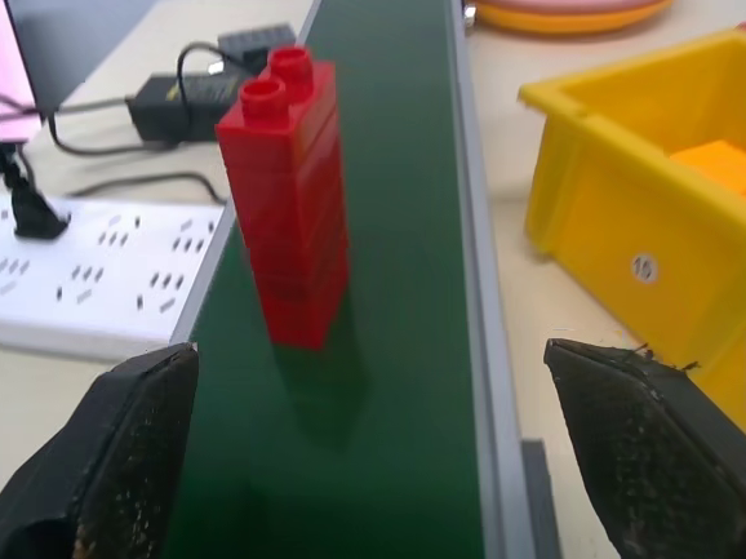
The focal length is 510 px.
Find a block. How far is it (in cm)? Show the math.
Location: (288, 214)
Edges: (272, 51), (295, 345)
Size in pixels = √((295 − 272)² + (345 − 51)²) = 295 px
Physical size ≈ 7.5 cm
Distance = focal length × physical size / size in pixels = 510 × 7.5 / 295 = 13.0 cm
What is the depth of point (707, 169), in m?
0.26
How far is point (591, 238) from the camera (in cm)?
23.9
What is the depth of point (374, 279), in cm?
16.6
